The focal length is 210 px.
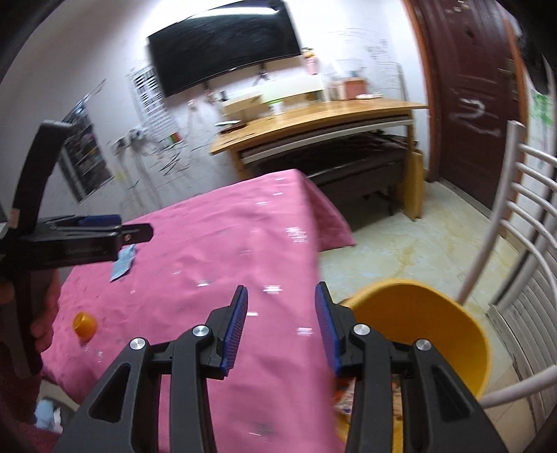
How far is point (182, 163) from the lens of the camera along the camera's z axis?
141.2cm

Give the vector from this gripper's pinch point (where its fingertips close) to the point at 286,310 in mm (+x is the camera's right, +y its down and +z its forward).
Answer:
(4, 18, 26)

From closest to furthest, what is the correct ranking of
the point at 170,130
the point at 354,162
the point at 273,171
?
the point at 354,162
the point at 273,171
the point at 170,130

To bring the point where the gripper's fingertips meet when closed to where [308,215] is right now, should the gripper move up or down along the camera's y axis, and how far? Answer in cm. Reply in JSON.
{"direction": "up", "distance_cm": 6.3}

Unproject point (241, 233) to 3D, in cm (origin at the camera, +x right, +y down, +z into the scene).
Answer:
(-4.5, -0.5, 25.2)

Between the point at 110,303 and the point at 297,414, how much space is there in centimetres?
26.9

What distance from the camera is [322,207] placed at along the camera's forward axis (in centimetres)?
40.8

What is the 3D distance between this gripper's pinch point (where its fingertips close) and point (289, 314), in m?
0.031

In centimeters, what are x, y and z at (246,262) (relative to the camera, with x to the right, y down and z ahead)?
(-3.3, 2.4, 21.0)

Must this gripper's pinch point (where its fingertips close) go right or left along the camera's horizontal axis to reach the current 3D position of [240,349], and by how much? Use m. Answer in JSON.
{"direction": "left", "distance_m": 0.029}

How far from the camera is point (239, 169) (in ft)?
3.089

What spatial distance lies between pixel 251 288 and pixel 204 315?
0.049m

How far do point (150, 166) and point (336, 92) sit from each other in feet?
4.853

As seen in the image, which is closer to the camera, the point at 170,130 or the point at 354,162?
the point at 354,162

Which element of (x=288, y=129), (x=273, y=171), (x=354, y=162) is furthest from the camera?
(x=273, y=171)

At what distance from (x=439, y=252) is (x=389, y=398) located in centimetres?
129.3

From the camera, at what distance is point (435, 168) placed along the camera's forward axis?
1.417 meters

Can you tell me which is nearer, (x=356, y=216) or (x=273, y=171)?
(x=273, y=171)

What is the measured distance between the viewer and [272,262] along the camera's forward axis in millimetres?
201

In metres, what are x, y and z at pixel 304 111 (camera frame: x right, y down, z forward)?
(0.146, -0.733, 1.080)

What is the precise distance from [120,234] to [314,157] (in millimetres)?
1137

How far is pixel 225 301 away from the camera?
0.176 meters

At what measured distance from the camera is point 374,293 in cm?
26.4

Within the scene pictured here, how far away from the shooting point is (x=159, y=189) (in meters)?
1.481

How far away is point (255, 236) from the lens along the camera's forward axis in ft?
0.787

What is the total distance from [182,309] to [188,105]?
1499 millimetres

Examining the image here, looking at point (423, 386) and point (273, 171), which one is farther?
point (273, 171)
